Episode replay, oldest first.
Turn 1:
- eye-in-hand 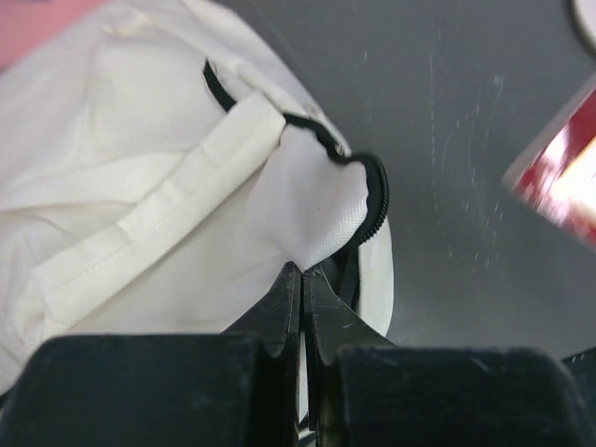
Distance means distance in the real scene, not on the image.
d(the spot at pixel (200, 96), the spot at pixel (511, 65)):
36.9 centimeters
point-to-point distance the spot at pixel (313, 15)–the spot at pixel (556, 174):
33.7 centimeters
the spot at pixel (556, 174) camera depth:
19.0 centimeters
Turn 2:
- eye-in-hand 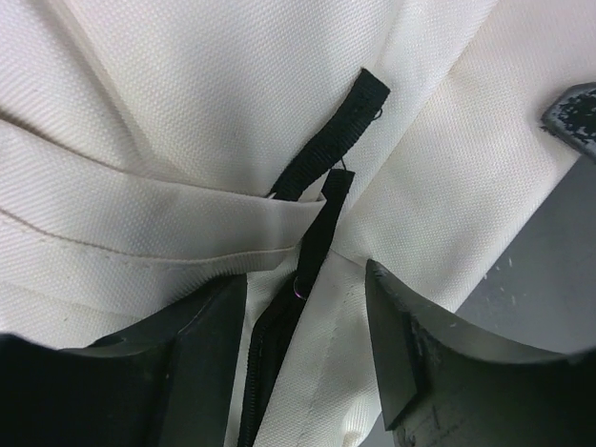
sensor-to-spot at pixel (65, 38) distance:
8.9 centimeters
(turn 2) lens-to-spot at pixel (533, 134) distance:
13.3 centimeters
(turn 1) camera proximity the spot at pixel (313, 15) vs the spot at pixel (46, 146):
the spot at pixel (46, 146)
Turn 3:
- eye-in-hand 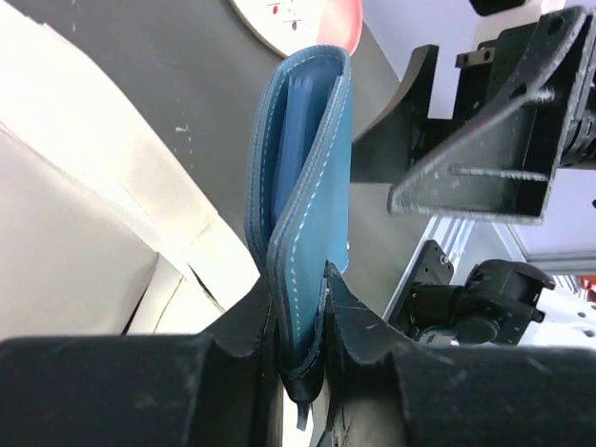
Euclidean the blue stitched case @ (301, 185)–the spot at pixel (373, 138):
19.1 centimeters
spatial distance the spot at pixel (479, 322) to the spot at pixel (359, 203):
18.6 centimeters
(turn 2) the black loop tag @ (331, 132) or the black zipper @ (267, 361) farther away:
the black zipper
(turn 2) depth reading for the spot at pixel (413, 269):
14.9 centimeters
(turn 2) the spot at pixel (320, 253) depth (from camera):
14.8 centimeters
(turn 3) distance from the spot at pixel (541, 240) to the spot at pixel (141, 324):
73.8 centimeters
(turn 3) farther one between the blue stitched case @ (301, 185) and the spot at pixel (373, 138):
the spot at pixel (373, 138)
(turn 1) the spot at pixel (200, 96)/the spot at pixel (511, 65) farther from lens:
the spot at pixel (511, 65)
